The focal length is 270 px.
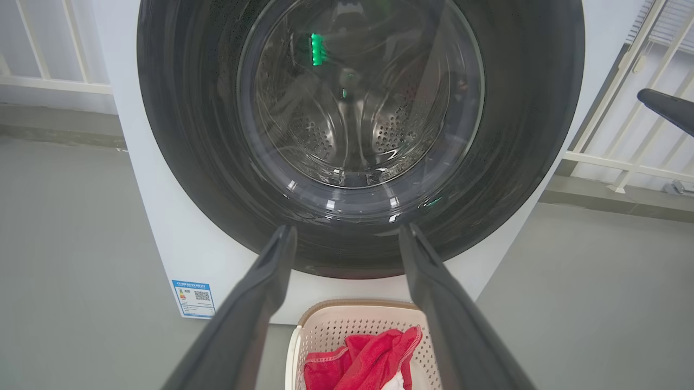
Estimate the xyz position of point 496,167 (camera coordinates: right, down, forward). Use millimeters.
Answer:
(184, -27, 321)

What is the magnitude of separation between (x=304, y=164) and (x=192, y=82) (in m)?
0.17

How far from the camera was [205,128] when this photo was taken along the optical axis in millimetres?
299

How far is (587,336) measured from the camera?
24.66 inches

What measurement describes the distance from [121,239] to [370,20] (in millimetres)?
800

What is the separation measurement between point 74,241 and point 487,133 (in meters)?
0.94

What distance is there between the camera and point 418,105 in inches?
13.27

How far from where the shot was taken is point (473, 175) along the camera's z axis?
333mm

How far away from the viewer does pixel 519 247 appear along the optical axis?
91.5 centimetres

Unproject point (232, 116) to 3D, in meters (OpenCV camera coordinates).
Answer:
(-0.138, -0.088, 0.313)

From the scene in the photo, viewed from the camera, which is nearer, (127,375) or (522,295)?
(127,375)

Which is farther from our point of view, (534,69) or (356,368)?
(356,368)

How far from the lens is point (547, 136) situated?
29.3 centimetres

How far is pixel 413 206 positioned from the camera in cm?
38.2

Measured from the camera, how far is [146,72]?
257 mm

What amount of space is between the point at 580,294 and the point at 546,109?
30.77 inches

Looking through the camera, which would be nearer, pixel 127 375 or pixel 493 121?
pixel 493 121
